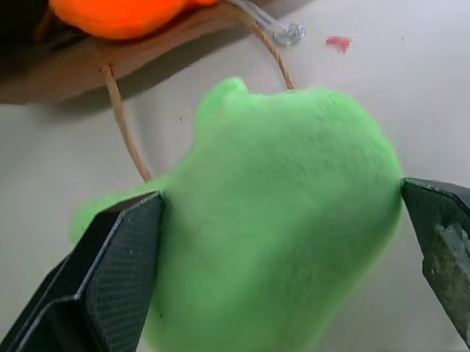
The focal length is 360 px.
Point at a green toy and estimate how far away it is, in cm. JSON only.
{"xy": [276, 221], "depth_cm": 8.8}
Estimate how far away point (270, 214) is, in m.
0.089
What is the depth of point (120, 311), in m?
0.071
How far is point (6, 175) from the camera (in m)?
0.175
